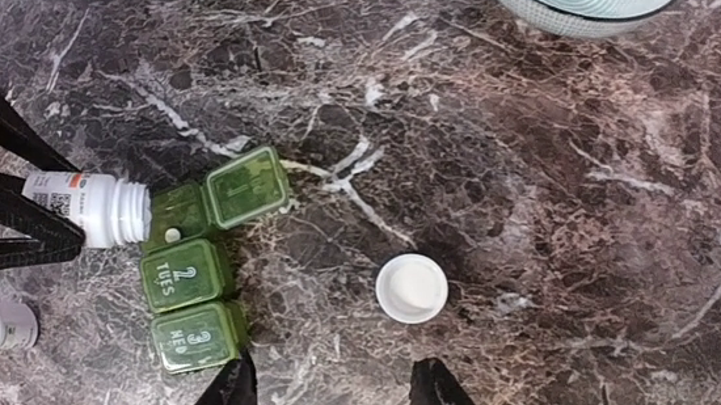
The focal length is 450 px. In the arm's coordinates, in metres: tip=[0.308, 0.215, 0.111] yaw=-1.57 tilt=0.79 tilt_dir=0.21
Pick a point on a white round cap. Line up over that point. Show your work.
White round cap: pixel (412, 285)
Going straight down, the gripper lands at: (381, 338)
Offset right in the image ≈ 0.014 m
Offset up in the image ≈ 0.023 m
Image right, in the arm's axes = (cos(yaw), sin(yaw)) = (cos(-1.57), sin(-1.57)) = (0.001, -1.000)
Image up, in the arm's axes = (-sin(yaw), cos(yaw)) = (1.000, 0.001)
Move = offset right × image right + offset up × image up = 0.014 × (0.001, -1.000) + 0.023 × (1.000, 0.001) = (0.023, -0.014) m
Goal = tip + move = (0.308, 0.215) + (0.023, -0.014) = (0.331, 0.201) m
Distance to move = √(0.023² + (-0.014)²) = 0.027 m
Lined up to begin with (within 0.02 m)? 0.027 ≥ 0.02, so no
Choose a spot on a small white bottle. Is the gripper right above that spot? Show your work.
Small white bottle: pixel (109, 206)
Going straight down, the gripper lands at: (381, 338)
Offset right in the image ≈ -0.103 m
Offset up in the image ≈ 0.052 m
Image right, in the arm's axes = (cos(yaw), sin(yaw)) = (cos(-1.57), sin(-1.57)) = (0.001, -1.000)
Image up, in the arm's axes = (-sin(yaw), cos(yaw)) = (1.000, 0.001)
Move = offset right × image right + offset up × image up = -0.103 × (0.001, -1.000) + 0.052 × (1.000, 0.001) = (0.052, 0.103) m
Goal = tip + move = (0.308, 0.215) + (0.052, 0.103) = (0.360, 0.318) m
Distance to move = √(0.052² + 0.103²) = 0.115 m
Lined up (within 0.02 m)? 0.115 ≥ 0.02, so no
